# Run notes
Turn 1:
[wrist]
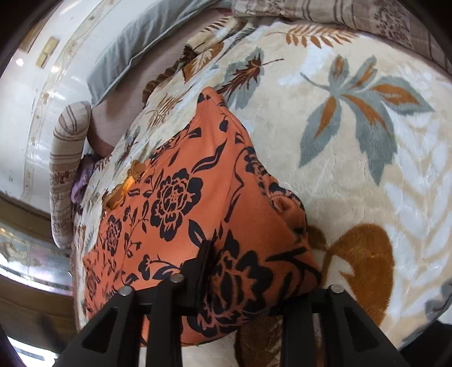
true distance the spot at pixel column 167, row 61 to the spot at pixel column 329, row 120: 528 mm.
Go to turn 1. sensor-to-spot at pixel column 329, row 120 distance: 118 mm.
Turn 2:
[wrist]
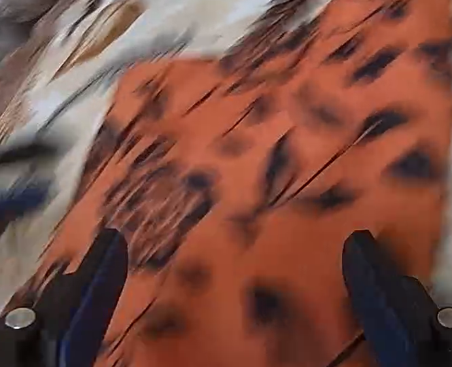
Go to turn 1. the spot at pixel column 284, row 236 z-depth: 70 mm.
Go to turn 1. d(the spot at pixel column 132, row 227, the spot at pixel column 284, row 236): 209 mm.
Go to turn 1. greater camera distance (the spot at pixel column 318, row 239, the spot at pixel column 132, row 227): The spot at pixel column 132, row 227.
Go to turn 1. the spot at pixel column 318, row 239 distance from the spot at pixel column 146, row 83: 607 mm.
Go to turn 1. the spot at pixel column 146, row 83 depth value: 421 mm.
